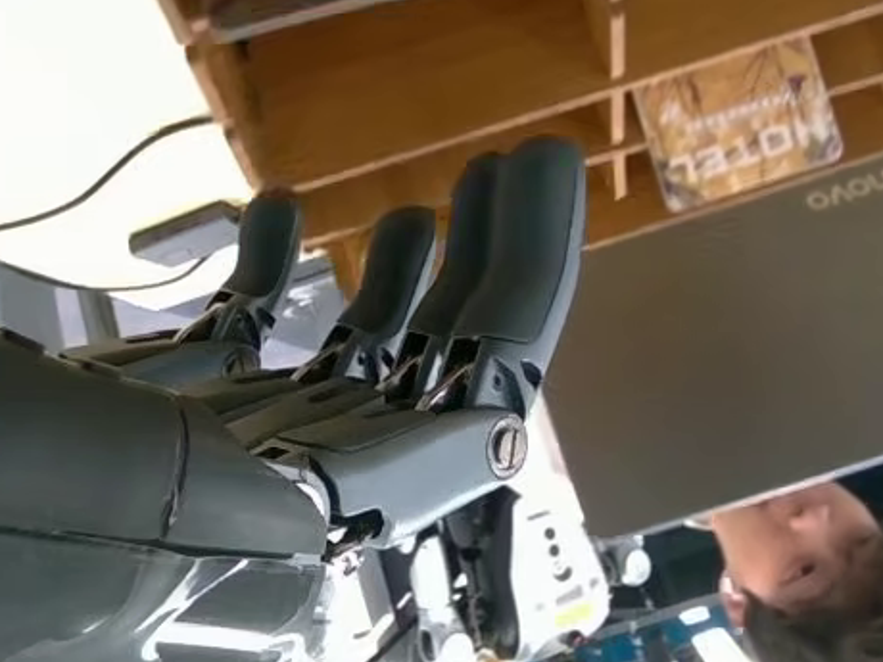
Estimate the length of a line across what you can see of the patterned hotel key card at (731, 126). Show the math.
Actual size ≈ 5.4 cm
Endpoints: (650, 154), (828, 94)
Size in pixels = sqrt((828 - 650)^2 + (154 - 94)^2) = 188 px
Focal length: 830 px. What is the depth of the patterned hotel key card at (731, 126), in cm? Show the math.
Depth = focal length * actual size / size in pixels = 830 * 5.4 / 188 = 23.8 cm
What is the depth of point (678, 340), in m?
0.368
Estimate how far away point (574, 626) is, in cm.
198.8
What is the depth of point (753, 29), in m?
0.225
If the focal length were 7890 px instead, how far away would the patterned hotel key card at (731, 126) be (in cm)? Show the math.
Depth = focal length * actual size / size in pixels = 7890 * 5.4 / 188 = 226.6 cm
